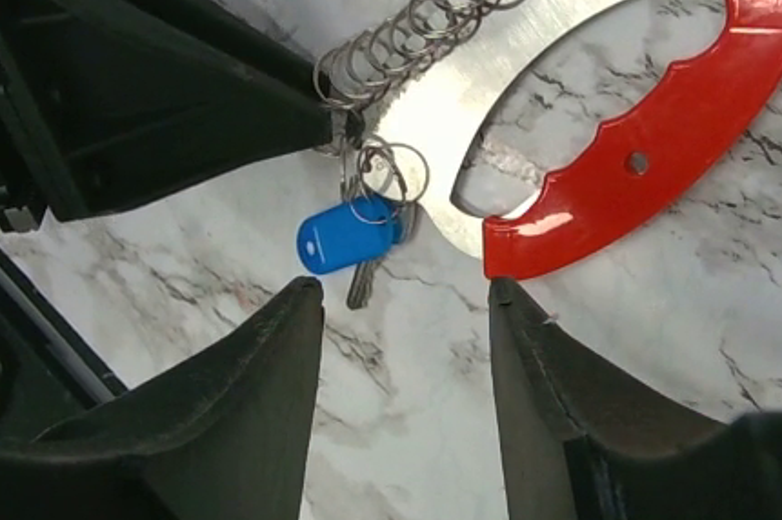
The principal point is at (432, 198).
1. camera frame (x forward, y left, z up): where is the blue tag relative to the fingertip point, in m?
(0.105, 0.026, 0.005)
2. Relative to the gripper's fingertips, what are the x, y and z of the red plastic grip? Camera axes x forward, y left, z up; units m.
(0.048, -0.065, 0.033)
